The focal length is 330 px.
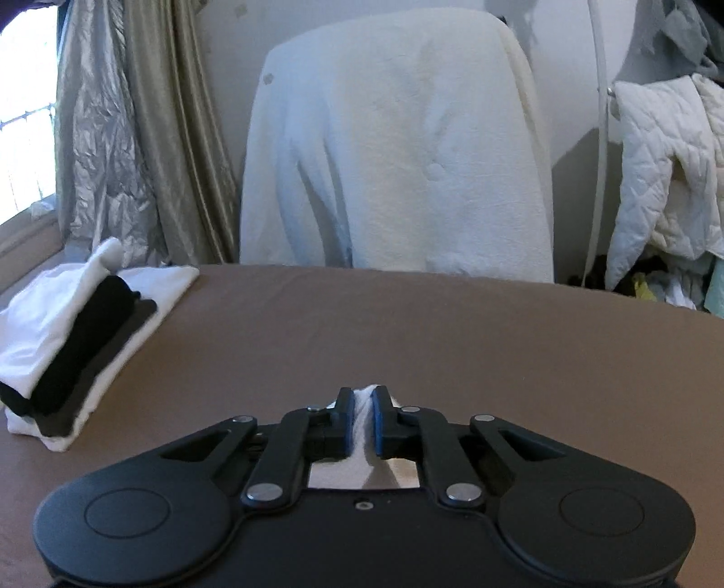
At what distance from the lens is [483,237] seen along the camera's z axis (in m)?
0.682

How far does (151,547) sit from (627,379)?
1.546 ft

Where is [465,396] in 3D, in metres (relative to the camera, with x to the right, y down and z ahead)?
(0.120, 0.094, 0.356)

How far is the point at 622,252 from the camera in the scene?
650mm

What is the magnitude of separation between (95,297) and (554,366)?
0.710 m

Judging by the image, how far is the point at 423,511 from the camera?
0.052 metres

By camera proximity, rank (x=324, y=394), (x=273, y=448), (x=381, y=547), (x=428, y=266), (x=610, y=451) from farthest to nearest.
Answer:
1. (x=428, y=266)
2. (x=324, y=394)
3. (x=610, y=451)
4. (x=273, y=448)
5. (x=381, y=547)

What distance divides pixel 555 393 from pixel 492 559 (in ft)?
1.195

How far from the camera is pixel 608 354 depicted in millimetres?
359

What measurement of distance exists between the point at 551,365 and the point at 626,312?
205 millimetres

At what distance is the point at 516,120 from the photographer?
581mm

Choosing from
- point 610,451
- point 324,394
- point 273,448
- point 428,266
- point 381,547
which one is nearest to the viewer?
point 381,547

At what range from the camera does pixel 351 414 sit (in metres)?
0.104

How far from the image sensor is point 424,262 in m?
0.738

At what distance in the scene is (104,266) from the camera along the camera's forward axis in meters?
0.479

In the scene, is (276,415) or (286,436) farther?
(276,415)

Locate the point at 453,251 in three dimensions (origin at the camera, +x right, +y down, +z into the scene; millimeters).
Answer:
(209, -136, 714)

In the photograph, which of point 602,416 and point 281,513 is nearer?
point 281,513

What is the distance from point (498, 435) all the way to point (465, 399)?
11.64 inches

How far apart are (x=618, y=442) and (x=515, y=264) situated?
480 millimetres

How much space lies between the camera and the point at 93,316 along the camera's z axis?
43.9 centimetres

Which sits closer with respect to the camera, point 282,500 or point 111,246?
point 282,500

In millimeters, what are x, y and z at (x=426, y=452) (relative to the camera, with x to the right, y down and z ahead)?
(16, 32, 72)
